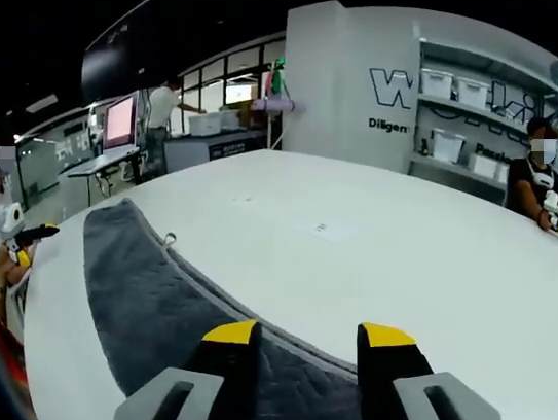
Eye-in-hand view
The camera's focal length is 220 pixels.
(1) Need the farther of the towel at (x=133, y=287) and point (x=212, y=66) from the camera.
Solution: Point (x=212, y=66).
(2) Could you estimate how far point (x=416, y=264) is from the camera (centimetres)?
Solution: 28.5 cm.
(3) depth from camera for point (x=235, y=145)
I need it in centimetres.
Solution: 247.8 cm.
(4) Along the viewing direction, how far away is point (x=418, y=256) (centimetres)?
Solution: 29.9 cm.
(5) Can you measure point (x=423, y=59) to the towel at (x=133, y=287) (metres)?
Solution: 2.733 m.
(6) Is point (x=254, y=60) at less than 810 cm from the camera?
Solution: Yes.
